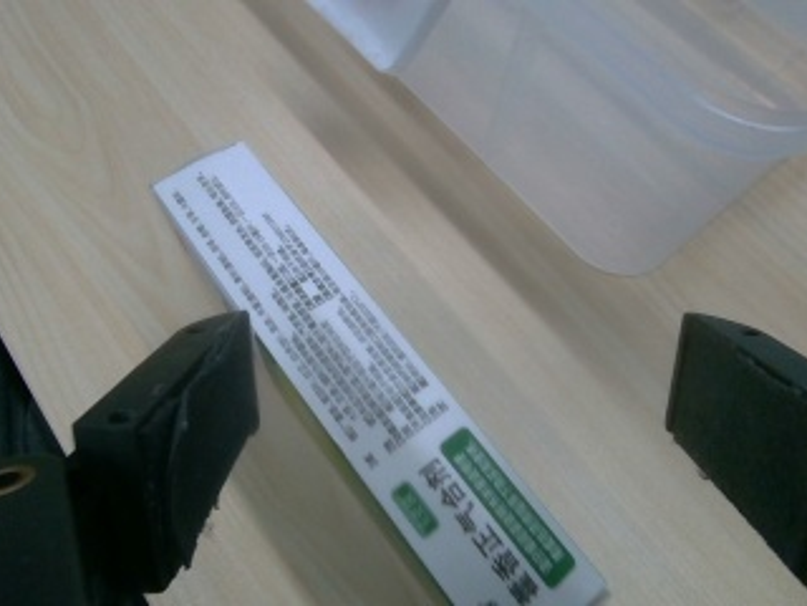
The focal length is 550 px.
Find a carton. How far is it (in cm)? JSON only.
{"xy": [359, 349], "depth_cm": 12.4}
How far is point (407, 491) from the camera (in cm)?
11.3
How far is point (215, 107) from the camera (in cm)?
26.7
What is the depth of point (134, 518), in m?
0.07
